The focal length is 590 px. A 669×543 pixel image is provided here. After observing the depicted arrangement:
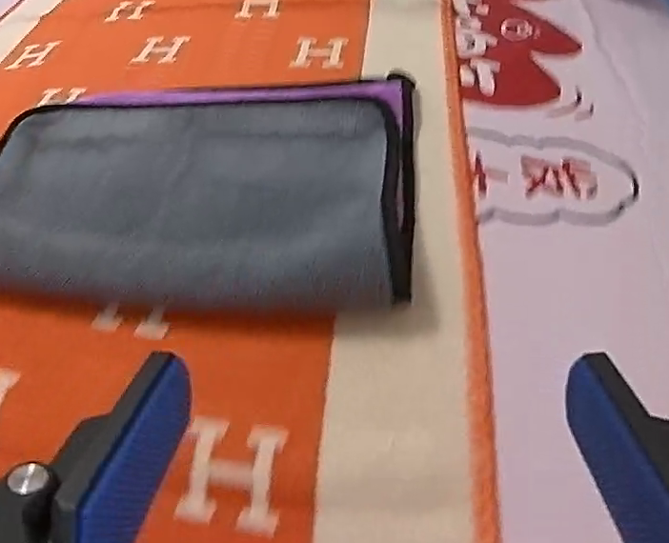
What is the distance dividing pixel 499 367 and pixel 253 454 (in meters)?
0.122

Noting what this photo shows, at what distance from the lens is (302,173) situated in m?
0.344

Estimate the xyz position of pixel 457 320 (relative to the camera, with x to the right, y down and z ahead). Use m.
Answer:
(0.061, 0.025, 0.288)

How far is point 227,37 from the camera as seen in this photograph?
48.8cm

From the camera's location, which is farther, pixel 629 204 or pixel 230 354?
pixel 629 204

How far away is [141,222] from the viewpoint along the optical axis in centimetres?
32.6

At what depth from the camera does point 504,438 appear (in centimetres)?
24.6

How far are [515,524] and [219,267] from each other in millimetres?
186

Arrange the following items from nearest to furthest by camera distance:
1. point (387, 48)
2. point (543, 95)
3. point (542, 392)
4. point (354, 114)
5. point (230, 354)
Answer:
point (542, 392)
point (230, 354)
point (354, 114)
point (543, 95)
point (387, 48)

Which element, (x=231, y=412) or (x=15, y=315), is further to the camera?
(x=15, y=315)

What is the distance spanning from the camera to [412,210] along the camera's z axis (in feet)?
1.094

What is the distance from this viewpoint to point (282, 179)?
0.343 m

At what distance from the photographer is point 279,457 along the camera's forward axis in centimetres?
24.7

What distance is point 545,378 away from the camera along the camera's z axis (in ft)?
0.865

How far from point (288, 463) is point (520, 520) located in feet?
0.334

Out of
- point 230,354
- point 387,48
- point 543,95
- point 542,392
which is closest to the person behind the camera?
point 542,392

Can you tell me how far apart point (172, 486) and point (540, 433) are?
16.5 cm

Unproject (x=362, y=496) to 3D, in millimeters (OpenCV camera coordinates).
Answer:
(11, 95, 233)

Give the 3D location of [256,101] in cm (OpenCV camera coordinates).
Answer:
(-5.6, -11.9, 39.9)

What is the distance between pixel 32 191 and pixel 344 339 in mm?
230

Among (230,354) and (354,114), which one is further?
(354,114)

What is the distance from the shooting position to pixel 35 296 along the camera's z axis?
0.308 meters

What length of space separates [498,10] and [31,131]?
0.436m
